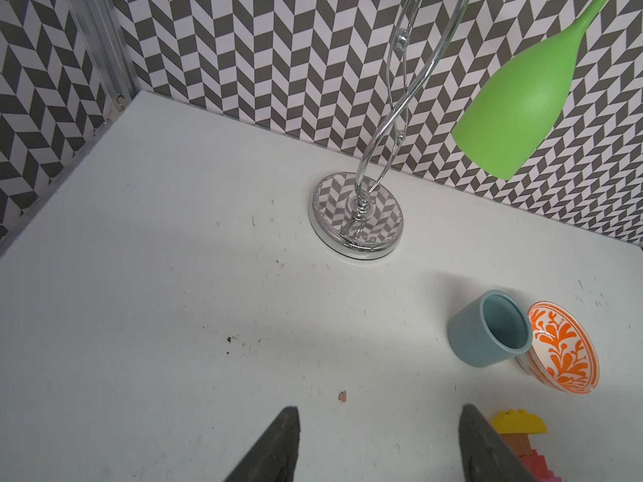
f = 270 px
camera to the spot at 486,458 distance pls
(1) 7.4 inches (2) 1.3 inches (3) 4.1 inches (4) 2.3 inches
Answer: 4
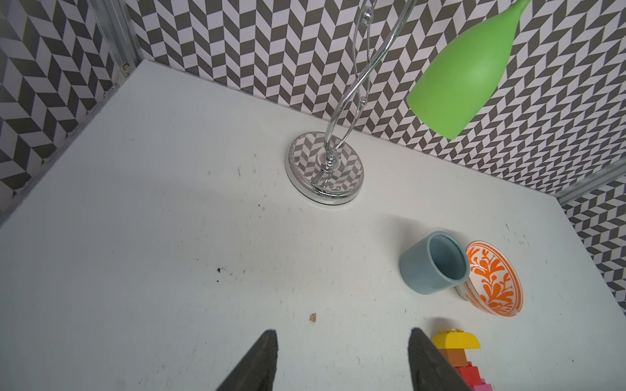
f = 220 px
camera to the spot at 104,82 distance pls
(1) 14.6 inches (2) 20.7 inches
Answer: 1
